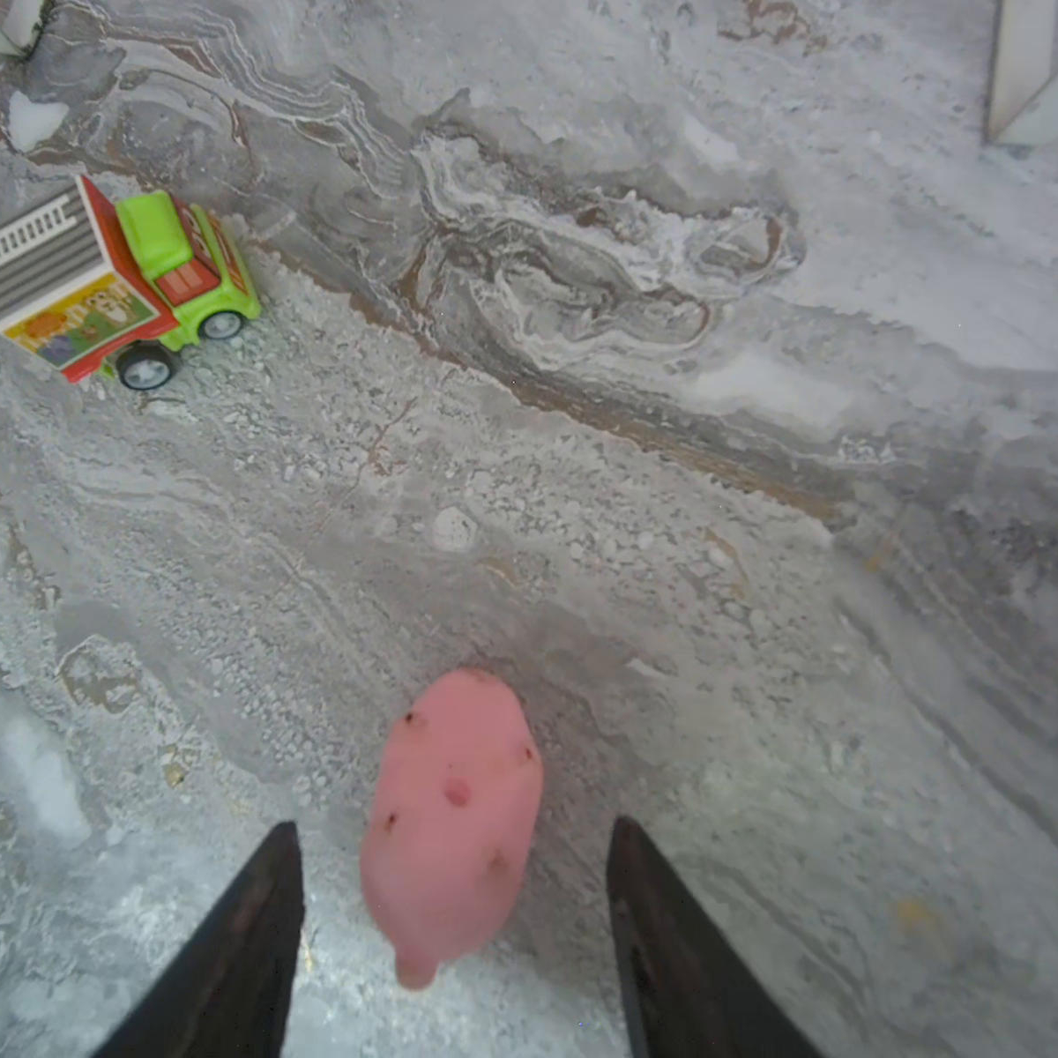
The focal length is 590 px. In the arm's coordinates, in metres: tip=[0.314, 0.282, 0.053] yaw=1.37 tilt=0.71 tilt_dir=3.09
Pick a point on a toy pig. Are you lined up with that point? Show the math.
Toy pig: at (449, 835)
Spot straight below the gripper: (451, 856)
Gap right in the image ≈ -0.001 m
Gap up in the image ≈ 0.003 m
Image right, in the arm's axes = (cos(yaw), sin(yaw)) = (cos(1.37), sin(1.37)) = (0.199, 0.980)
Image up, in the arm's axes = (-sin(yaw), cos(yaw)) = (-0.980, 0.199)
Move = gap right * image right + gap up * image up = -0.001 * (0.199, 0.980) + 0.003 * (-0.980, 0.199) = (-0.003, 0.000) m
Target = tip + move = (0.314, 0.282) + (-0.003, 0.000) = (0.311, 0.282) m
Distance to move = sqrt((-0.003)^2 + 0.000^2) = 0.003 m
Lined up (within 0.02 m)? 0.003 < 0.02, so yes
